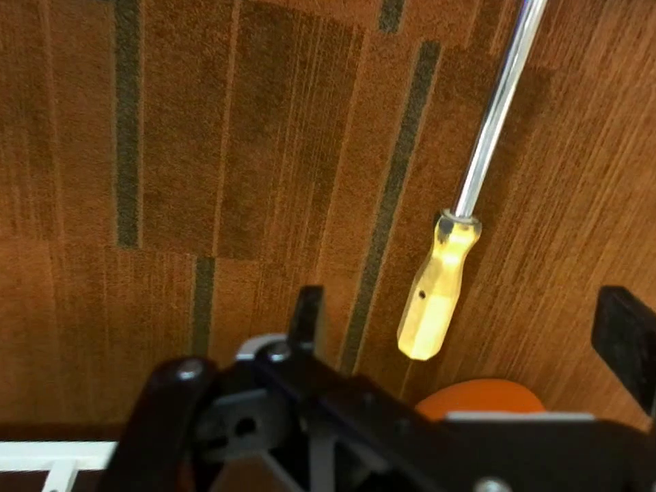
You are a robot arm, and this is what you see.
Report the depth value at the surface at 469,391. Roughly 5.4 ft.
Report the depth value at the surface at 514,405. Roughly 5.4 ft.
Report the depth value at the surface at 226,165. Roughly 3.9 ft.
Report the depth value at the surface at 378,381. Roughly 5.2 ft.
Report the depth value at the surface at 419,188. Roughly 4.1 ft.
